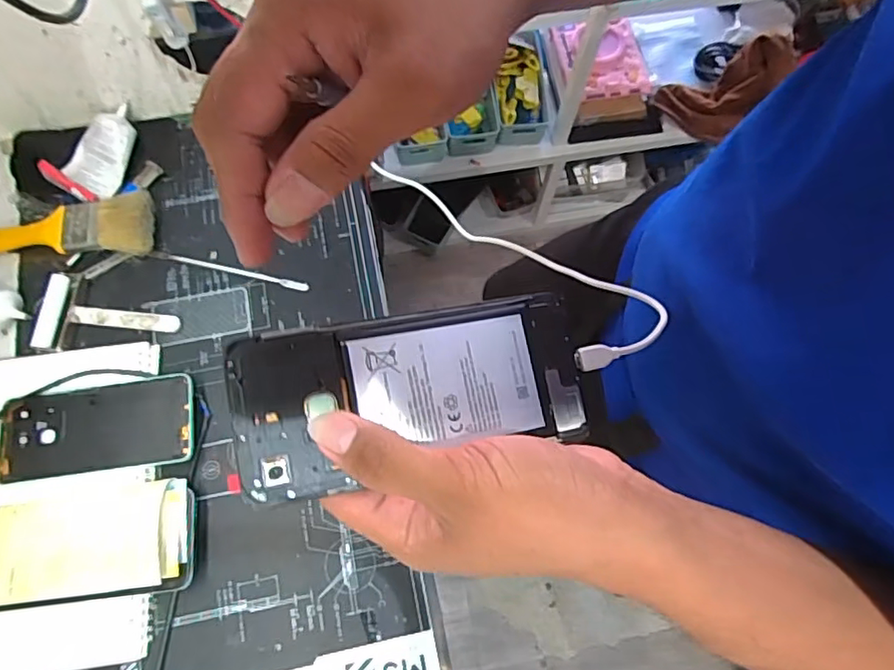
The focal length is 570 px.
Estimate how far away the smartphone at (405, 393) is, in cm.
25.8
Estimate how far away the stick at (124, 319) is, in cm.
52.5
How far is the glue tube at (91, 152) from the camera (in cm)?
56.4
